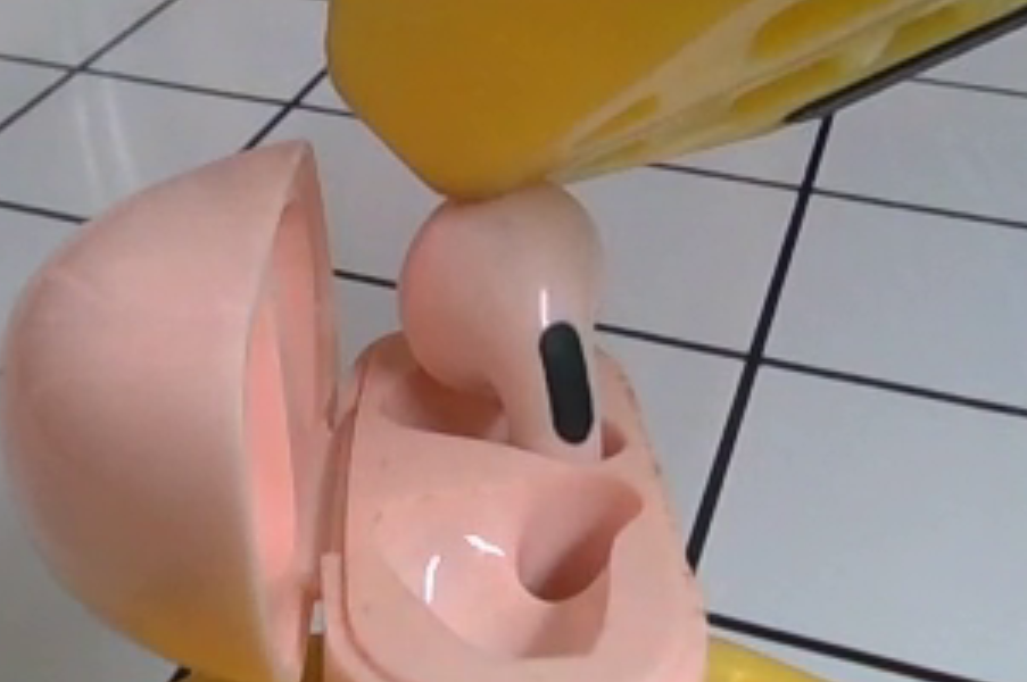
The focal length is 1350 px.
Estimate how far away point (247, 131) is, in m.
0.52
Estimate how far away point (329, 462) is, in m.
0.08
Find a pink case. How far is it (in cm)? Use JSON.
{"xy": [513, 673], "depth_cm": 6.5}
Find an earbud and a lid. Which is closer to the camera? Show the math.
Earbud: at (499, 288), depth ~ 8.4 cm
Lid: at (165, 390), depth ~ 6.3 cm
Comparison: 6.3 < 8.4
Closer: lid
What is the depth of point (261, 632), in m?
0.07
